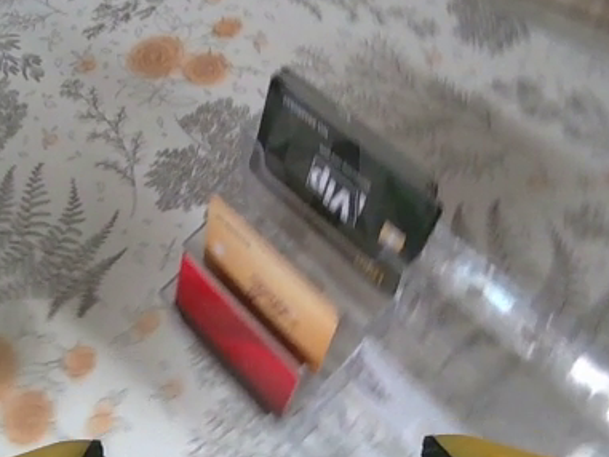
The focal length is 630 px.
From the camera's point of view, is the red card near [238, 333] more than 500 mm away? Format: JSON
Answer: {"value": false}
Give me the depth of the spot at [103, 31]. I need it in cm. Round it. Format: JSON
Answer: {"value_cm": 46}
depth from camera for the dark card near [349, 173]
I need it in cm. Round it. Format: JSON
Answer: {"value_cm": 25}
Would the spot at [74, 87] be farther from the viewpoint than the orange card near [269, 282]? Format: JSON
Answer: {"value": true}
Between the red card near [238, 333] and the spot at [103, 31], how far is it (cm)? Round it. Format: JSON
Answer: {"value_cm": 28}
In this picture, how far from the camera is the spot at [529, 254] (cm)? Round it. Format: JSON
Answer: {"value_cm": 34}
